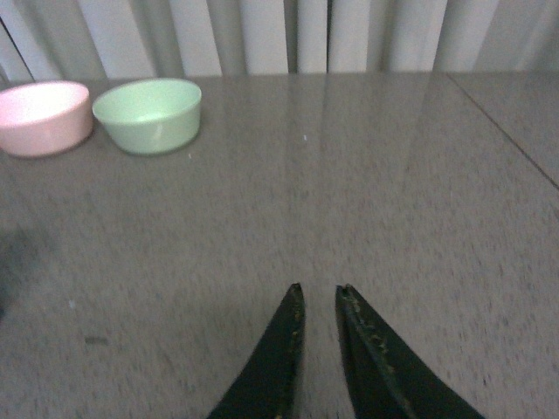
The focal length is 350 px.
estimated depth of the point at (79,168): 14.2 inches.
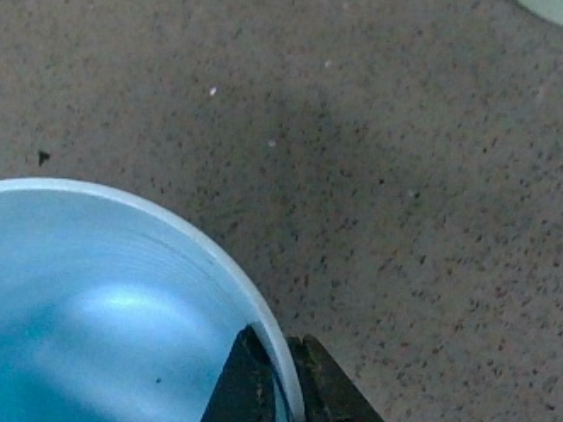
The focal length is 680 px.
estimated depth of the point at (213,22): 11.4 inches.
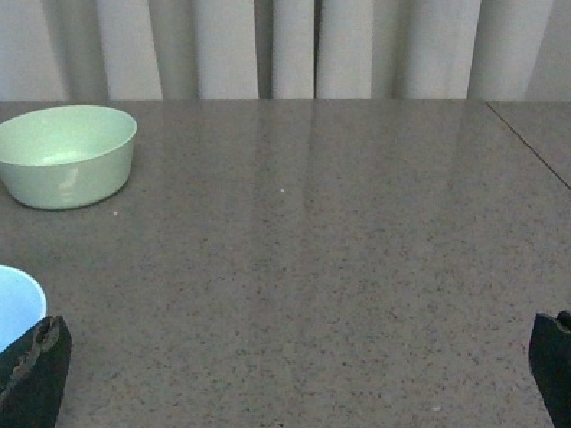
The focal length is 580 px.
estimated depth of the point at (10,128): 17.7 inches.
